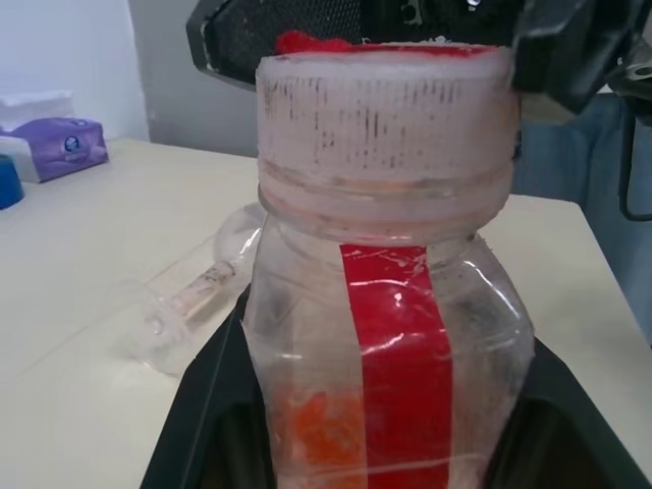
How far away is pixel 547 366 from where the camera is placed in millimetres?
65

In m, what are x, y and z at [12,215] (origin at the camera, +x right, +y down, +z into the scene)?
(-0.360, -0.037, 0.454)

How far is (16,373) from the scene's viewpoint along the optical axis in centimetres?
25.6

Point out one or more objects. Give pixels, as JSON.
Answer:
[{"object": "clear stemmed wine glass", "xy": [199, 296]}]

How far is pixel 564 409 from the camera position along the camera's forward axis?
0.059 meters

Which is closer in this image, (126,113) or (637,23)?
(637,23)

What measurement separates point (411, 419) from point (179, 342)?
0.837 feet

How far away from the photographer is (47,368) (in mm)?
260

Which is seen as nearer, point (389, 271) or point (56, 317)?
point (389, 271)

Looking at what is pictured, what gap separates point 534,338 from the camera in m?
0.068

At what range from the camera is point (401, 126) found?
5.5cm

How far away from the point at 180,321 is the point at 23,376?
0.100 meters

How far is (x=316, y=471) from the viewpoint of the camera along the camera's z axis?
0.202 ft

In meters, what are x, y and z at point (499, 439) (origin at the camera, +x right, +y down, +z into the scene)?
(0.027, 0.030, 0.062)

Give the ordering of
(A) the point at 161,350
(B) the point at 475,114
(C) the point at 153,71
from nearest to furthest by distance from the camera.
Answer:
(B) the point at 475,114, (A) the point at 161,350, (C) the point at 153,71

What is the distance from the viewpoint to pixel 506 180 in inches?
2.50

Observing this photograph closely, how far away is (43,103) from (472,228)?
2.240ft
